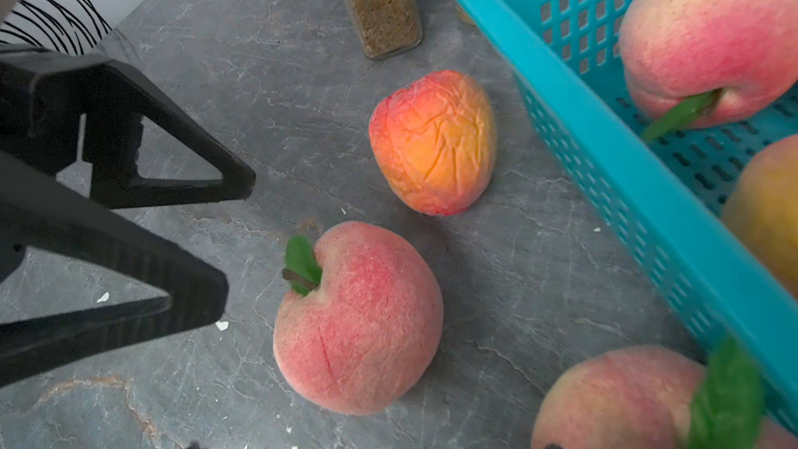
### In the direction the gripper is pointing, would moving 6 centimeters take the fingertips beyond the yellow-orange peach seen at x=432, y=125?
no

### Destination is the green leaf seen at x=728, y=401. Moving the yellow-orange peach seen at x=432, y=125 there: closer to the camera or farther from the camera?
closer

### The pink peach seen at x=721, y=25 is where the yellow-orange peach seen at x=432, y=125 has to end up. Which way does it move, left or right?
right

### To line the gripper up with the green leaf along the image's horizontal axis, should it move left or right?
right

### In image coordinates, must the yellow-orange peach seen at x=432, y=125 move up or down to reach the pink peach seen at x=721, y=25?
up

